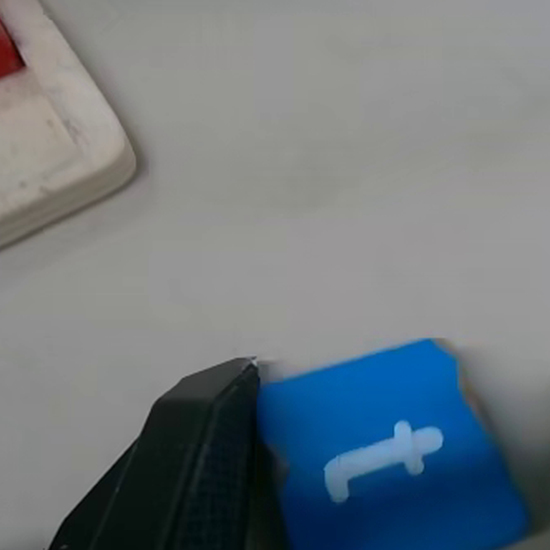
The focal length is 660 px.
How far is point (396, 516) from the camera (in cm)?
8.7
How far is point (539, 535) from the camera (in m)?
0.092
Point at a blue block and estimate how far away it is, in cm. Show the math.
Pixel: (398, 489)
Edge pixels: (281, 500), (491, 439)
Apparent size = sqrt((491 - 281)**2 + (500 - 439)**2) = 219 px
Physical size ~ 3.1 cm
Distance from the camera = focal length * physical size / apparent size = 660 * 3.1 / 219 = 9.3 cm
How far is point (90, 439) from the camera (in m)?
0.099
